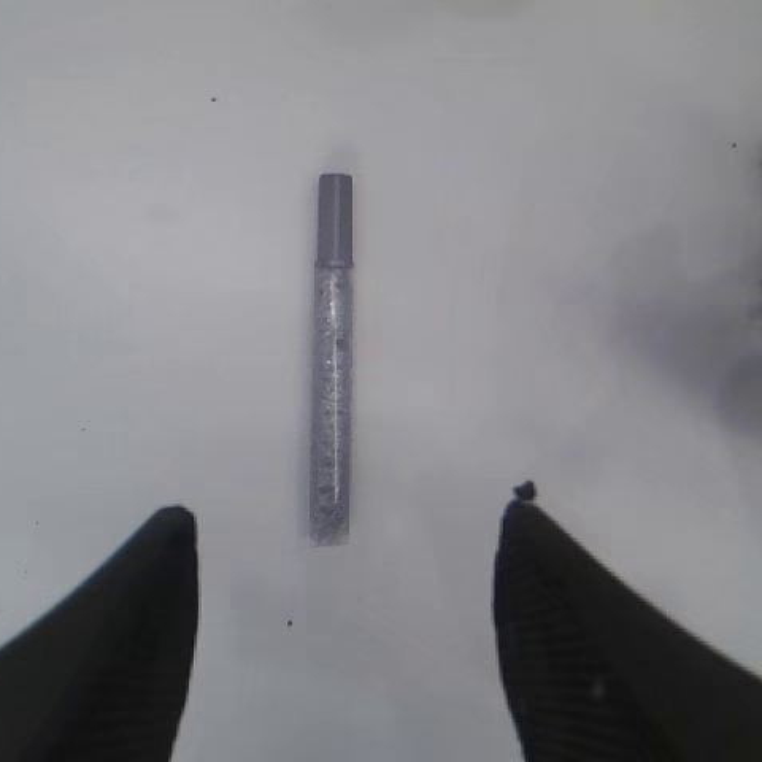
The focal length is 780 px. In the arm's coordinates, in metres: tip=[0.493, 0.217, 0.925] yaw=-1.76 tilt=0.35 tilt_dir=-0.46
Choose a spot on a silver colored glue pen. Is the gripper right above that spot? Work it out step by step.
Silver colored glue pen: at (334, 265)
Where the gripper would land: (299, 439)
Error right in the picture ≈ 0.011 m
Error up in the picture ≈ 0.061 m
Picture right, in the arm's axes = (cos(yaw), sin(yaw)) = (cos(-1.76), sin(-1.76)) = (-0.188, -0.982)
Picture up, in the arm's axes = (-sin(yaw), cos(yaw)) = (0.982, -0.188)
Move = error right × picture right + error up × picture up = 0.011 × (-0.188, -0.982) + 0.061 × (0.982, -0.188) = (0.058, -0.022) m
Target = tip + move = (0.493, 0.217) + (0.058, -0.022) = (0.551, 0.195) m
Distance to move = √(0.058² + (-0.022)²) = 0.062 m
Lined up (within 0.02 m)? 0.062 ≥ 0.02, so no
